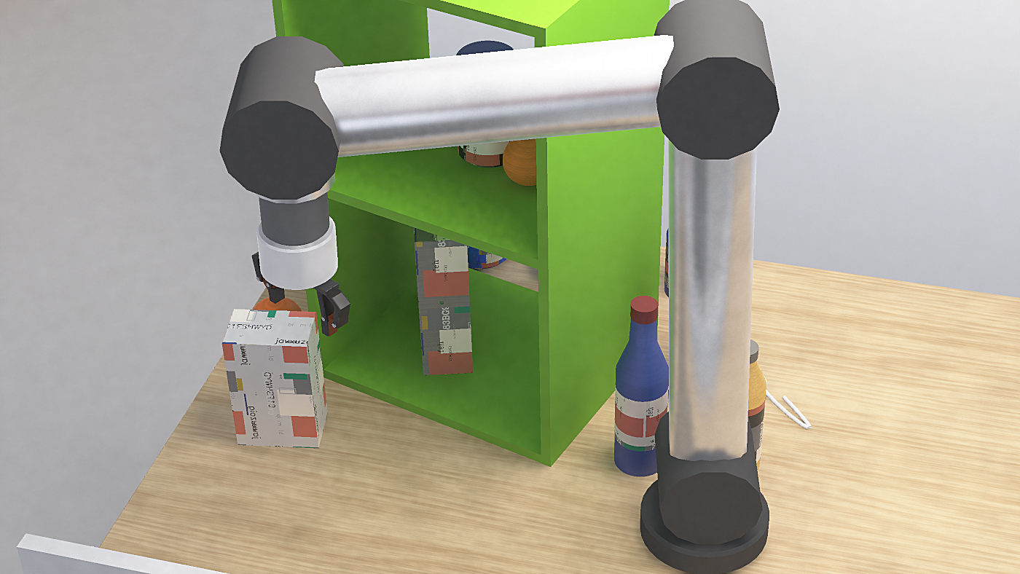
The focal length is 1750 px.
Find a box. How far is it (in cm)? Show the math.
Location: (443, 304)
Edges: (418, 301), (469, 298)
Apparent size = √((469 − 418)² + (301 − 298)²) = 51 px
Actual size ≈ 6.1 cm
Depth = focal length × actual size / apparent size = 1750 × 6.1 / 51 = 209.3 cm
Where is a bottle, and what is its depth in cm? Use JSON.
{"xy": [640, 392], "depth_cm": 196.0}
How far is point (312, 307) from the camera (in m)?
2.13
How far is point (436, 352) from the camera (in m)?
2.15
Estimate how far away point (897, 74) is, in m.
2.53
